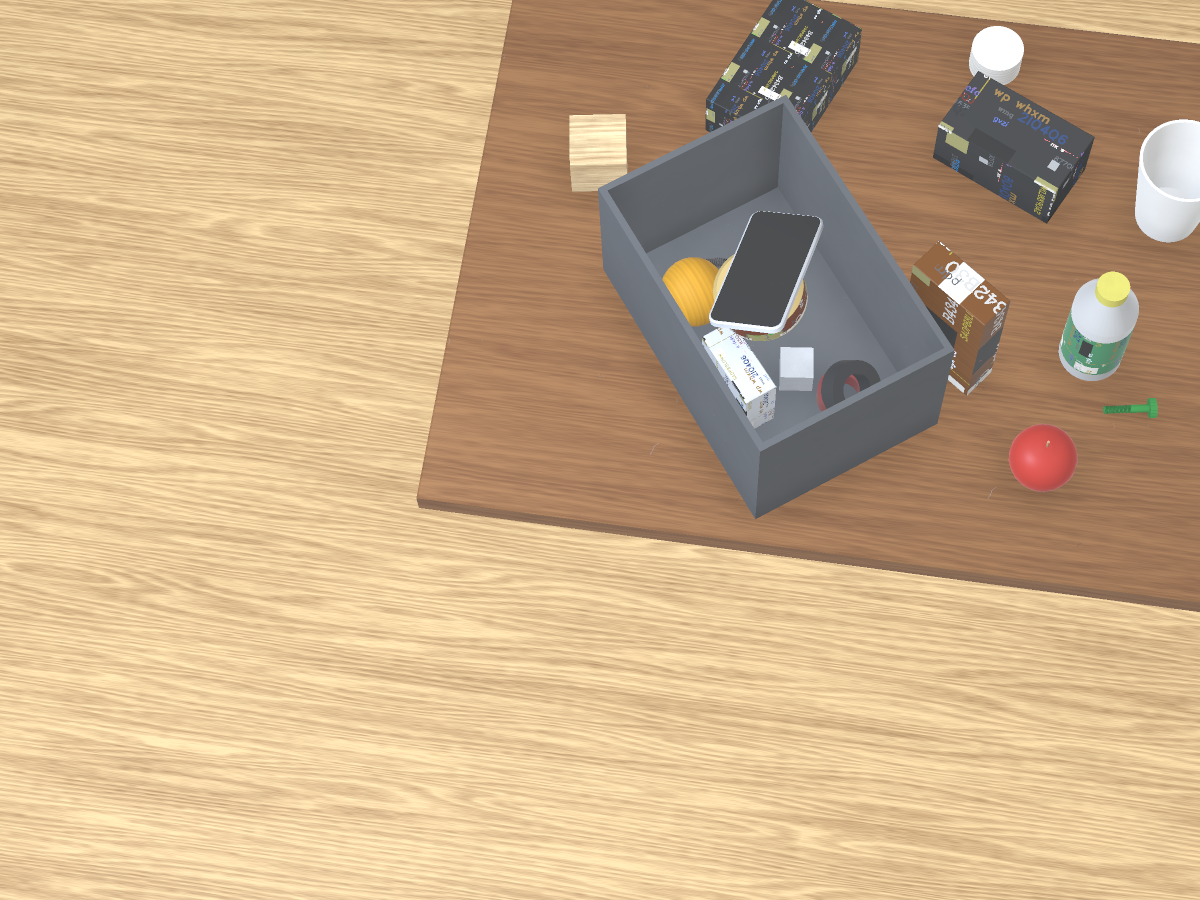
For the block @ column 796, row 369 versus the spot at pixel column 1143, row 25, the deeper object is the spot at pixel column 1143, row 25.
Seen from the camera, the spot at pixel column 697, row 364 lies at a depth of 2.3 m.
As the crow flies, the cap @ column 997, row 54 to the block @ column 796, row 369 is 0.4 m.
